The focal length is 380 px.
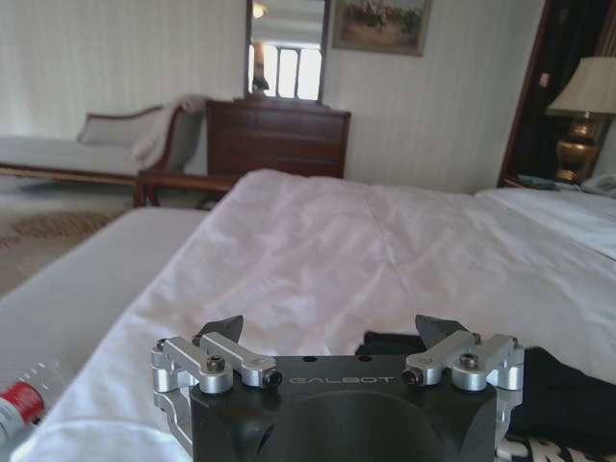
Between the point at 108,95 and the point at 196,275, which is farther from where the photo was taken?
the point at 108,95

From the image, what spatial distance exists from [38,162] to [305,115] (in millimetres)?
2098

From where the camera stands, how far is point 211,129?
310.3cm

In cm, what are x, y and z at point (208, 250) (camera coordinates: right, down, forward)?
(-21.7, 3.2, 81.4)

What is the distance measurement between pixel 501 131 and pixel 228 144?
254.0cm

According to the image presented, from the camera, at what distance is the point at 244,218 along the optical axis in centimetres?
105.3

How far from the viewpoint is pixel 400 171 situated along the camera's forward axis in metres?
3.696

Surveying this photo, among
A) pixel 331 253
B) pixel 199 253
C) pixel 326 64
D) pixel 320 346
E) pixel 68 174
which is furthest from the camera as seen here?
pixel 326 64

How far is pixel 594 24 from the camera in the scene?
2.944 m

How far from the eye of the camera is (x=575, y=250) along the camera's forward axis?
1.072 metres

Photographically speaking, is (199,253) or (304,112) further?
(304,112)

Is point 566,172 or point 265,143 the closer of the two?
point 566,172

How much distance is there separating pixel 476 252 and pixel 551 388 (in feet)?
1.725

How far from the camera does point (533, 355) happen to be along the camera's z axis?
1.723 ft

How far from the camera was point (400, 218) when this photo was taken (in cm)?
121.7

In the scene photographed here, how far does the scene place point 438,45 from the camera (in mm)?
3329

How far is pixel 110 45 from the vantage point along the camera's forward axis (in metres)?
3.304

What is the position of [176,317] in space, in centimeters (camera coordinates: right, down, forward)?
(-19.2, 11.8, 54.8)

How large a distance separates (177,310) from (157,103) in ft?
11.152

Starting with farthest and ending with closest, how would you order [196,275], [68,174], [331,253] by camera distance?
[68,174]
[331,253]
[196,275]

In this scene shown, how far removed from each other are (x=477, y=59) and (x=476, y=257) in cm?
310.7

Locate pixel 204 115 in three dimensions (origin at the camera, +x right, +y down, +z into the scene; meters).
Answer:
(-0.883, -1.015, 3.186)

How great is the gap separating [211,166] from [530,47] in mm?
2987
